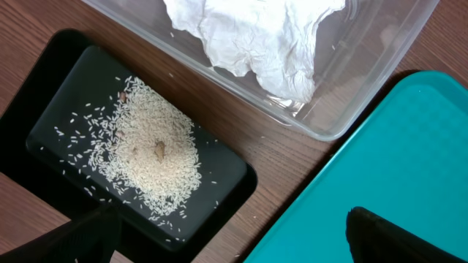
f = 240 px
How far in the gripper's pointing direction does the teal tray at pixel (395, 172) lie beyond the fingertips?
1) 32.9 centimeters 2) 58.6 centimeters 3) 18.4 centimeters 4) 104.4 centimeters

3) 18.4 centimeters

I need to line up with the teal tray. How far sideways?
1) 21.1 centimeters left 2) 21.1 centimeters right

2) 21.1 centimeters right

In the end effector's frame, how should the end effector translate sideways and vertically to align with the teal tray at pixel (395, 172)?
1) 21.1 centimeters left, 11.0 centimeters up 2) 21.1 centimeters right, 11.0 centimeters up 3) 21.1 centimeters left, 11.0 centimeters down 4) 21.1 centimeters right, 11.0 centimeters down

4) 21.1 centimeters right, 11.0 centimeters down

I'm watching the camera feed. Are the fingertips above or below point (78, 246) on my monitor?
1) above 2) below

1) above

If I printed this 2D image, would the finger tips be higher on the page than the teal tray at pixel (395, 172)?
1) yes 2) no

2) no

